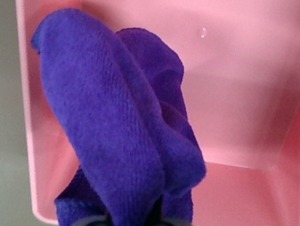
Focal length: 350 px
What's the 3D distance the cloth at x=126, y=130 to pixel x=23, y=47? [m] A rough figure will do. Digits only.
0.13

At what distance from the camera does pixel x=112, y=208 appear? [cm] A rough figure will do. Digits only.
12

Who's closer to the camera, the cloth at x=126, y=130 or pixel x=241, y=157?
cloth at x=126, y=130

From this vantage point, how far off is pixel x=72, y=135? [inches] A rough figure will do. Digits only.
5

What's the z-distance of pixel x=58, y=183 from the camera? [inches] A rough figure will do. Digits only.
13

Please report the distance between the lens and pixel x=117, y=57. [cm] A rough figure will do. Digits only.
14

